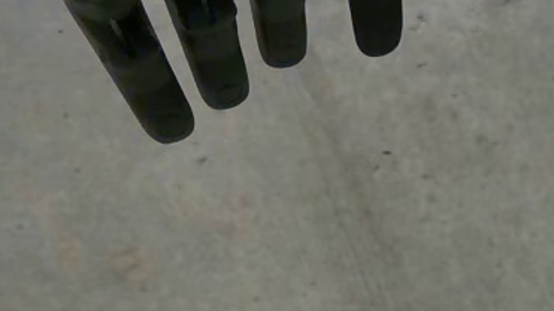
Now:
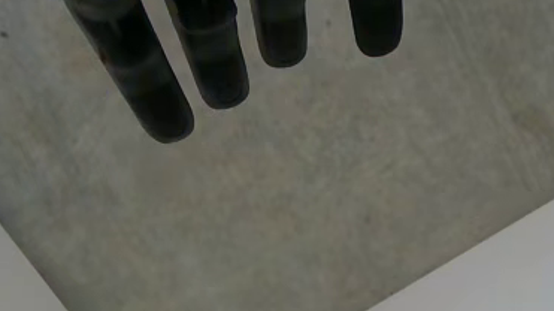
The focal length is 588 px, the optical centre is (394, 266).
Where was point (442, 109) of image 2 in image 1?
out of view
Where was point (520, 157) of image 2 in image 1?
out of view
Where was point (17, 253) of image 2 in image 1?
out of view
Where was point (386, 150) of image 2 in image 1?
out of view
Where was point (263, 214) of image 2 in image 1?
out of view
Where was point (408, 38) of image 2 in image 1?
out of view
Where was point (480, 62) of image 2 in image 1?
out of view
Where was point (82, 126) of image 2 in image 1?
out of view
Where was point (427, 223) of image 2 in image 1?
out of view
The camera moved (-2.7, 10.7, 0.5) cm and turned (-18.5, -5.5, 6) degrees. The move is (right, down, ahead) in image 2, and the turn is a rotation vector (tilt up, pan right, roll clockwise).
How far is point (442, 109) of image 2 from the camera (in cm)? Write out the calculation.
In image 1: out of view, so can't triangulate
Estimated depth ≈ 71.4 cm
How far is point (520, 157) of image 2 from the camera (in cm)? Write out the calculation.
In image 1: out of view, so can't triangulate
Estimated depth ≈ 74.4 cm
